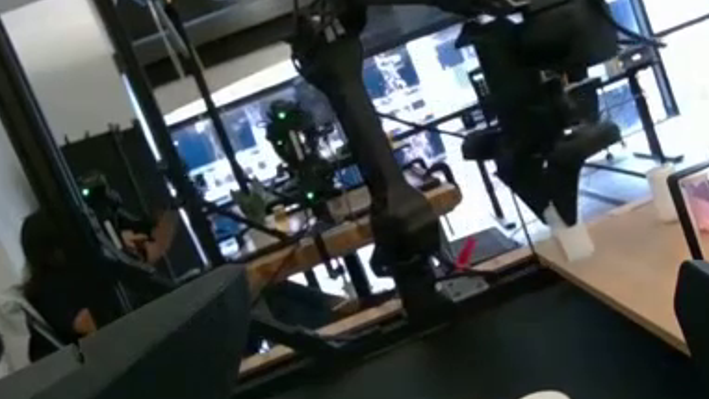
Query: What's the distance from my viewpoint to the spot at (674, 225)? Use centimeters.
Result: Depth: 63.4 centimeters.
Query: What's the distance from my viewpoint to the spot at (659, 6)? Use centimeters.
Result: Depth: 359.0 centimeters.
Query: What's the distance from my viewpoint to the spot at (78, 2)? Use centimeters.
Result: Depth: 374.7 centimeters.
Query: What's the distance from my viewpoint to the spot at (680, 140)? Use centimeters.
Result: Depth: 353.1 centimeters.
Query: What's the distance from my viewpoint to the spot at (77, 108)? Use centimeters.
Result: Depth: 374.3 centimeters.
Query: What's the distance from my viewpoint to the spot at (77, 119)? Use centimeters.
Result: Depth: 374.4 centimeters.
